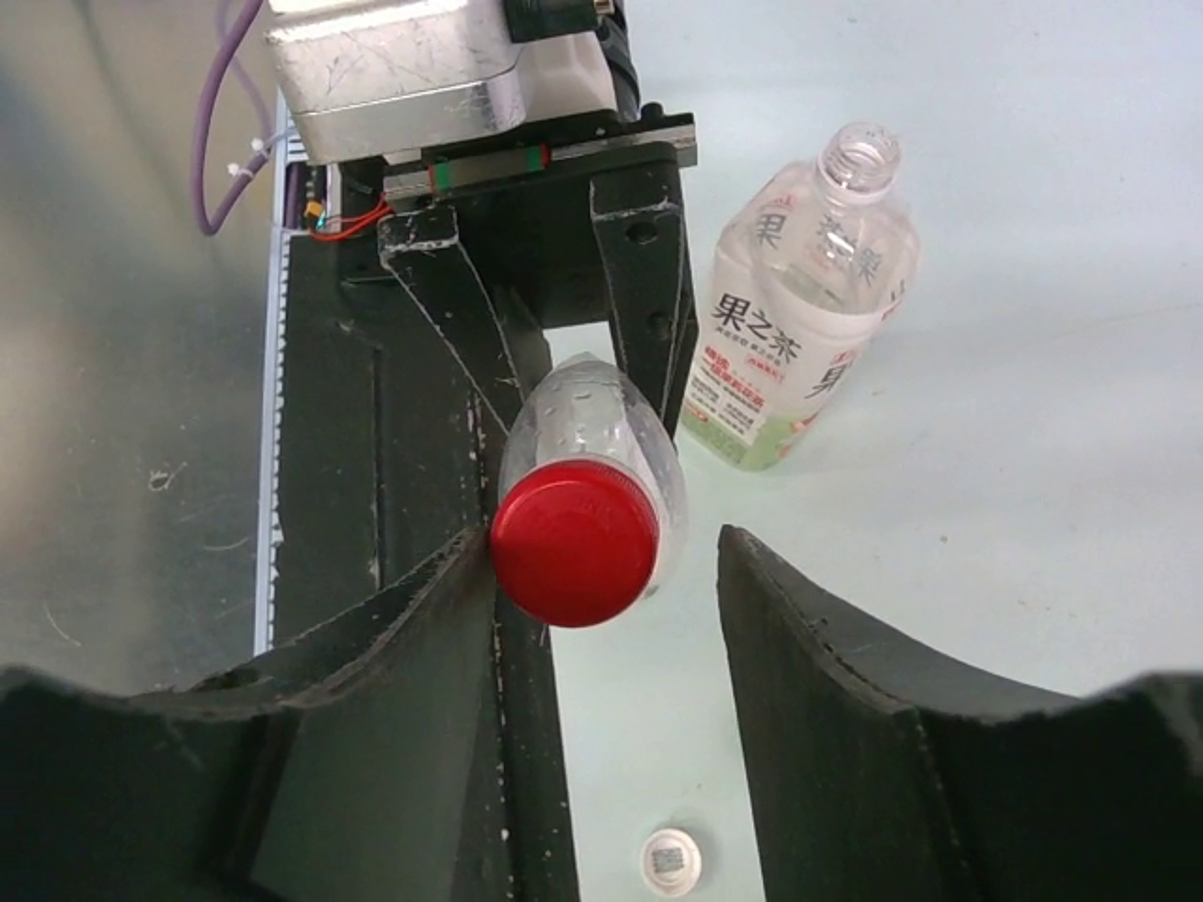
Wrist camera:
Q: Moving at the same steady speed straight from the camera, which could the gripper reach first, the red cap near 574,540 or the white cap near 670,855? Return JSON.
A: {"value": "the red cap"}
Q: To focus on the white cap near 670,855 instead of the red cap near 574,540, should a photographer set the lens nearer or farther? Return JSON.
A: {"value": "farther"}
